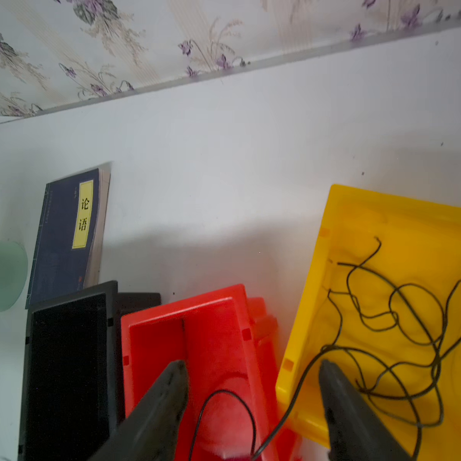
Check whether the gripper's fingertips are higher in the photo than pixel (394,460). Yes
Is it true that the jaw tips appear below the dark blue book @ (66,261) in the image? Yes
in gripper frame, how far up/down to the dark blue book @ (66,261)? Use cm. Down: 11.2 cm
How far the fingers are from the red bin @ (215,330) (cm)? 18.8 cm
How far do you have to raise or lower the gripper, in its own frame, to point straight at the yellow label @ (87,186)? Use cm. Down: 2.8 cm
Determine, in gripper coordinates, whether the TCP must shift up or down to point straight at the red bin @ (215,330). Down
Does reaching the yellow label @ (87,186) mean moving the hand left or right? Left
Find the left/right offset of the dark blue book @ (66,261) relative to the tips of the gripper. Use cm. Left: 25.6 cm
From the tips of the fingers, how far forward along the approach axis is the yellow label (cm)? 29.7 cm
